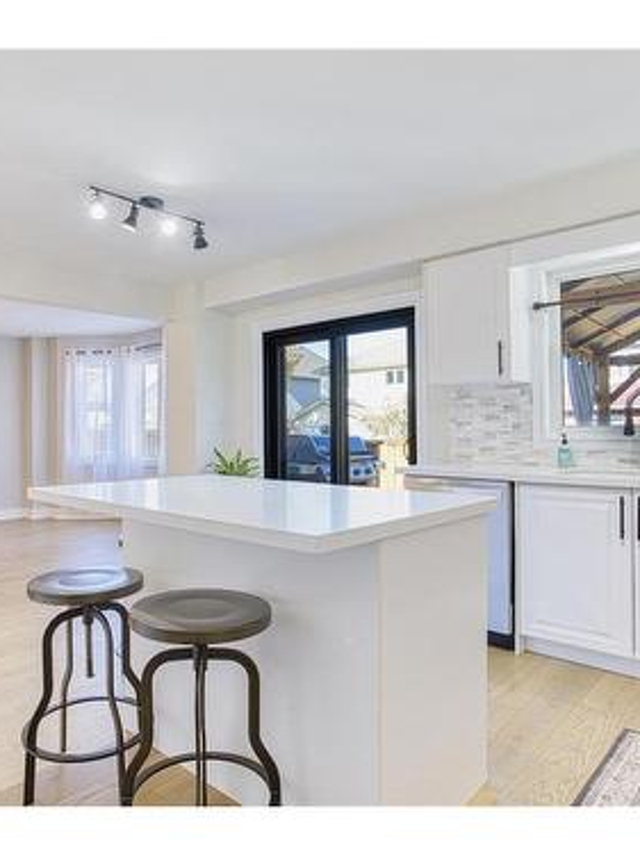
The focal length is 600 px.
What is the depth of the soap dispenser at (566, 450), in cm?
327.1
